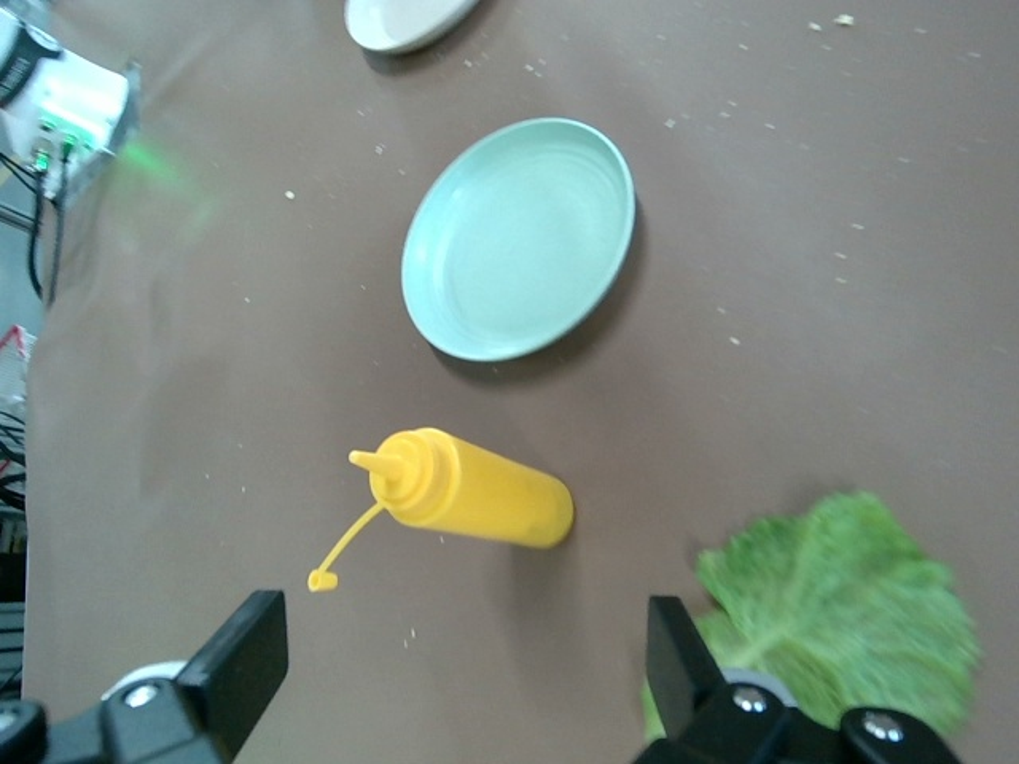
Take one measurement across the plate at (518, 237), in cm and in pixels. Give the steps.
True size ≈ 19.7 cm
Edges: (423, 335), (613, 145)
Size in pixels = √((613 − 423)² + (335 − 145)²) = 269 px
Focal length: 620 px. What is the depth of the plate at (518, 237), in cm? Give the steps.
Distance from the camera = focal length × true size / size in pixels = 620 × 19.7 / 269 = 45.4 cm
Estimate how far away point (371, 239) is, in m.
0.580
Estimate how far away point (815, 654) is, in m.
0.292
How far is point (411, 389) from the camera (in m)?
0.500
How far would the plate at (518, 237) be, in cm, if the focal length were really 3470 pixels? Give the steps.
Distance from the camera = focal length × true size / size in pixels = 3470 × 19.7 / 269 = 254.1 cm
